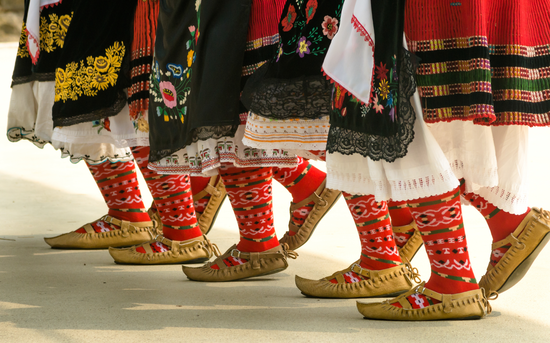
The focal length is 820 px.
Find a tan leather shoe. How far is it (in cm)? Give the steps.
Location: (431, 311)
Endpoints: (358, 309), (495, 297)
Size in the image = √((495 − 358)² + (309 − 297)²) = 138 px
Physical size ≈ 26.6 cm
Distance from the camera = focal length × physical size / size in the image = 820 × 26.6 / 138 = 158.1 cm
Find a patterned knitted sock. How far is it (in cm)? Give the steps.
Location: (443, 246)
Endpoints: (440, 196), (440, 301)
Size in the image = 301 − 196 = 105 px
Physical size ≈ 20.2 cm
Distance from the camera = focal length × physical size / size in the image = 820 × 20.2 / 105 = 157.8 cm
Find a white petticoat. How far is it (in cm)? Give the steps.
Location: (220, 153)
Endpoints: (149, 162), (295, 155)
Size in the image = √((295 − 149)² + (162 − 155)²) = 146 px
Physical size ≈ 32.4 cm
Distance from the camera = focal length × physical size / size in the image = 820 × 32.4 / 146 = 182.0 cm
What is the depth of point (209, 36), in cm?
178.1
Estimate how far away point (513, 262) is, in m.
1.672
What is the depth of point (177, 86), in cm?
186.1
